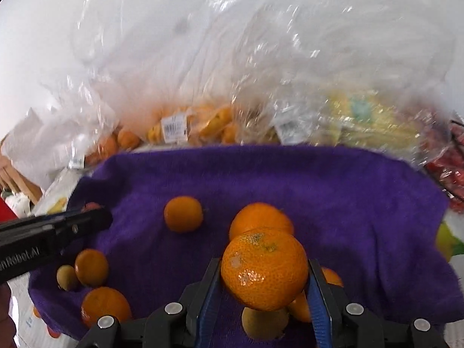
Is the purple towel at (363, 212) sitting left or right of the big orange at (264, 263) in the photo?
right

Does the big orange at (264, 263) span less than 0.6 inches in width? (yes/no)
No

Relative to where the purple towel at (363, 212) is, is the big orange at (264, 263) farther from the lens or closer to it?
closer

